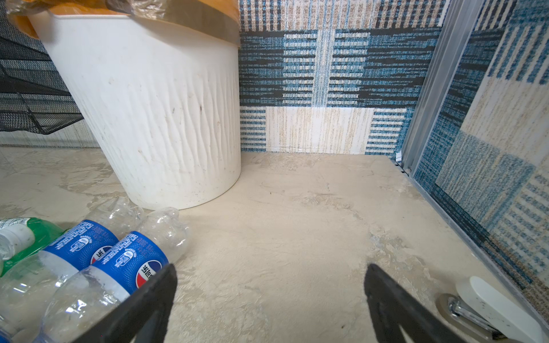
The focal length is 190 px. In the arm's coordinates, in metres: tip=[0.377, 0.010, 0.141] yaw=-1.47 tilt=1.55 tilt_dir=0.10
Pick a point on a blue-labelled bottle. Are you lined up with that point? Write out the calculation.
Blue-labelled bottle: at (131, 261)
Where the gripper would land, going straight down: below the image
Offset right in the image ≈ -0.137 m
Offset up in the image ≈ 0.070 m
Image right, in the arm's axes = (cos(yaw), sin(yaw)) = (cos(-1.47), sin(-1.47)) = (0.101, -0.995)
Image up, in the arm's axes = (-sin(yaw), cos(yaw)) = (0.995, 0.101)
Move = offset right × image right + offset up × image up = -0.137 × (0.101, -0.995) + 0.070 × (0.995, 0.101) = (0.056, 0.143) m
Goal = tip + move = (0.377, 0.010) + (0.056, 0.143) = (0.433, 0.153) m
Distance to move = √(0.056² + 0.143²) = 0.154 m
Lined up (within 0.02 m)? 0.154 ≥ 0.02, so no
